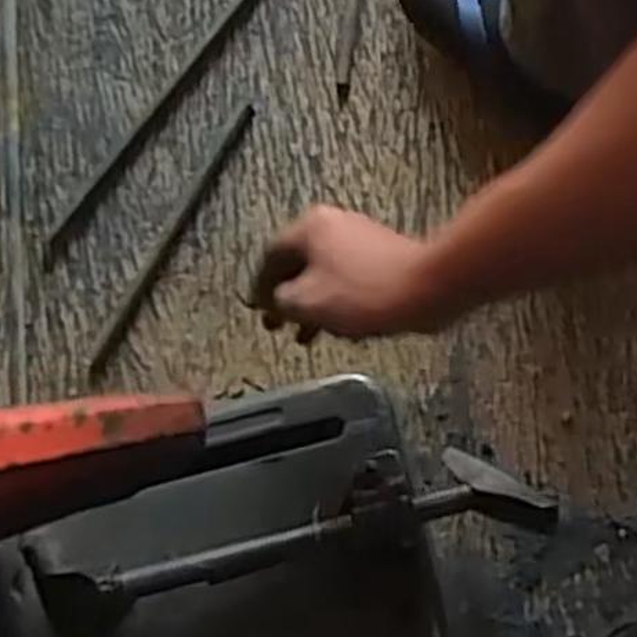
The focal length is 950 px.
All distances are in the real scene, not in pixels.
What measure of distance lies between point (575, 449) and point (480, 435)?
0.07 metres

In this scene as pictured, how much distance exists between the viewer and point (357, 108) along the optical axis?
720mm

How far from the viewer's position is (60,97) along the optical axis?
2.427 ft

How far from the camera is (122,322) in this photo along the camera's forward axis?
70.4 cm

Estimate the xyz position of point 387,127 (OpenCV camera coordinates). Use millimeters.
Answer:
(54, -148, 716)

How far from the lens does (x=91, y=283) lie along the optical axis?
71.5 cm

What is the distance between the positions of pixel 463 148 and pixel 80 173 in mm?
292

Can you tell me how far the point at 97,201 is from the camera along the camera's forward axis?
72.1cm

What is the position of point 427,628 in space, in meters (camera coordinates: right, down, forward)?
(0.068, 0.186, 0.598)

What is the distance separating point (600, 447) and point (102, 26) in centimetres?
49.7

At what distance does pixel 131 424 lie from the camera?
0.32 m

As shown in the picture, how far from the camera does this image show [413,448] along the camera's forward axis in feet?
2.22

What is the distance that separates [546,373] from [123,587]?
1.038 feet

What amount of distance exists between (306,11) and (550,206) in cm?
41.2

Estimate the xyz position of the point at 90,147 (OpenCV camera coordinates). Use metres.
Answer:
(-0.173, -0.133, 0.730)

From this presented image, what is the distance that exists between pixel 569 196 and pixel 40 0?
53.4 centimetres

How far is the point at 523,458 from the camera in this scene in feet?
2.20

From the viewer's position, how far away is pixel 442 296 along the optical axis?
460 millimetres
